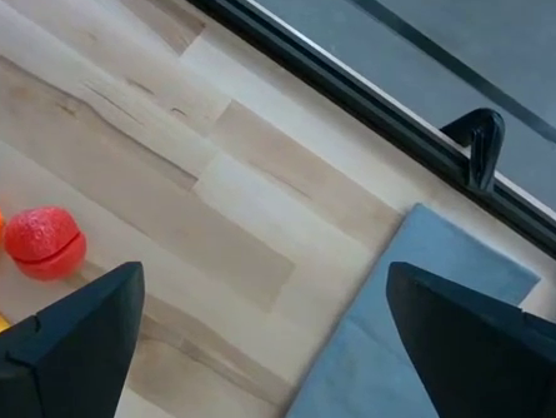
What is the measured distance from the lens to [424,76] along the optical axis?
155.3 cm

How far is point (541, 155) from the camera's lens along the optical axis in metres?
1.620

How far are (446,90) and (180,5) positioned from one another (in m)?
1.441

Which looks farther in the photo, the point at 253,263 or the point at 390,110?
the point at 390,110

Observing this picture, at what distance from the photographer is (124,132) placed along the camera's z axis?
0.962 feet

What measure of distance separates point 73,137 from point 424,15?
169.2cm

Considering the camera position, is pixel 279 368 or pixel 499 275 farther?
pixel 499 275

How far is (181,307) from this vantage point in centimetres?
27.5

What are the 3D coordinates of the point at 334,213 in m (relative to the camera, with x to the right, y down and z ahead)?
(0.044, 0.004, 0.332)

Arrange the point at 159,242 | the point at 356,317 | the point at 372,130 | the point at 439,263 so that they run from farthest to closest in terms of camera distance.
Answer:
the point at 372,130, the point at 439,263, the point at 356,317, the point at 159,242

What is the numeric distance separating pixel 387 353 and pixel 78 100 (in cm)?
29.5

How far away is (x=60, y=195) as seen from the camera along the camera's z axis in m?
0.268

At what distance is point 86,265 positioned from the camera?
10.30 inches

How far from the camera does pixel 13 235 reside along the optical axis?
221 mm

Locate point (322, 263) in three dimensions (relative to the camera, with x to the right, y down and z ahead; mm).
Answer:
(34, 42, 318)

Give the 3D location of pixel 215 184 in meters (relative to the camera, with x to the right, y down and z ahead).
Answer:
(-0.048, -0.018, 0.306)

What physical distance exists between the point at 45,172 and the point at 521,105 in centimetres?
181.5

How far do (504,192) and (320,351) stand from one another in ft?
0.702

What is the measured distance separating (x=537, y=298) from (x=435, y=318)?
0.347 m

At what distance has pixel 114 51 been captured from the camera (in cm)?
30.7

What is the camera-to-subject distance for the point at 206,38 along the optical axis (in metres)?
0.336

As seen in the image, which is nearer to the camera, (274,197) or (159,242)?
(159,242)

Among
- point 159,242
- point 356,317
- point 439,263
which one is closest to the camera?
point 159,242
